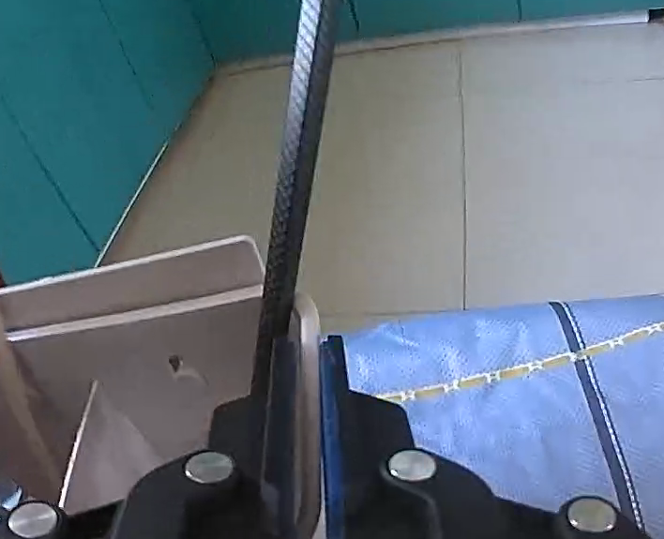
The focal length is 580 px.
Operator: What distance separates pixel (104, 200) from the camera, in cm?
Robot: 109.1 centimeters
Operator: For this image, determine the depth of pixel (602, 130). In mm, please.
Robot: 1034 millimeters
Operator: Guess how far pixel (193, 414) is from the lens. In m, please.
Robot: 0.168 meters
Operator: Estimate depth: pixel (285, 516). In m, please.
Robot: 0.077 meters
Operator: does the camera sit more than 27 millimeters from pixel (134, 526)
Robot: yes
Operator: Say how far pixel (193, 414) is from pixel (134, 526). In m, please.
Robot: 0.103 meters
